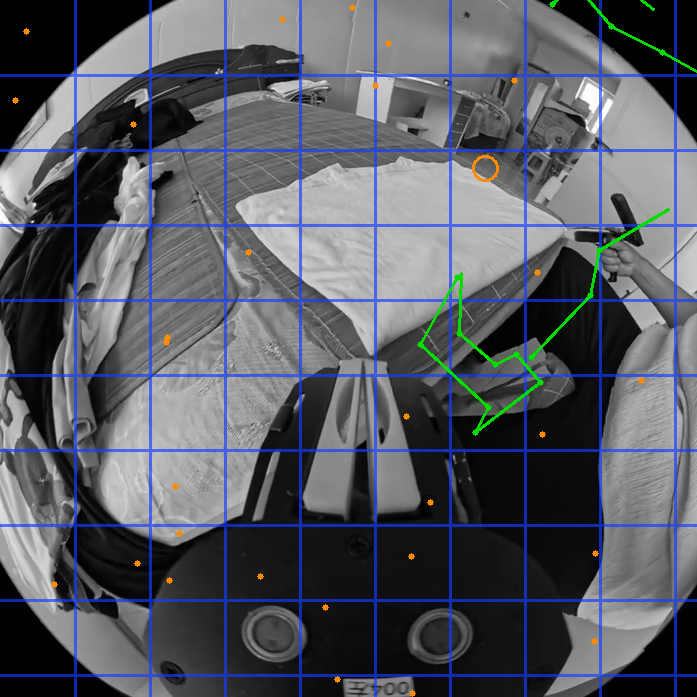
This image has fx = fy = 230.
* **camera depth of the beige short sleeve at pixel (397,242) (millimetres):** 294
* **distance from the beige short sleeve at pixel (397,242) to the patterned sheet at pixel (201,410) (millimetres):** 300
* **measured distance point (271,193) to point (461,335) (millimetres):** 392
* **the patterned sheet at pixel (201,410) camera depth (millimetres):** 162
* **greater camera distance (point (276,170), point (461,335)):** point (276,170)
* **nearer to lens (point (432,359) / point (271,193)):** point (432,359)
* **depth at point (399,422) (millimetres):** 82
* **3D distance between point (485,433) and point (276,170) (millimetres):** 617
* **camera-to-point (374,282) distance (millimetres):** 243
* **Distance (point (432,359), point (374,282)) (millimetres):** 102
